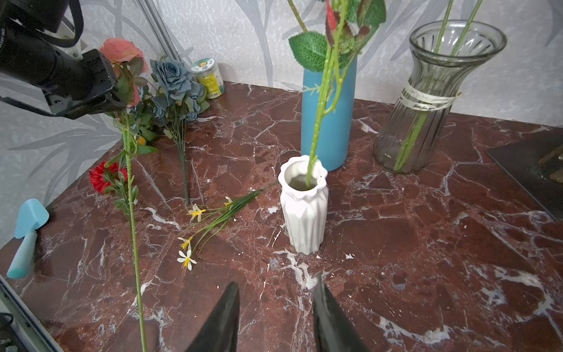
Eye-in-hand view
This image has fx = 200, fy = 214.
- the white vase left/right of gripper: right
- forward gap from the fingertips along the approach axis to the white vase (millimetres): 118
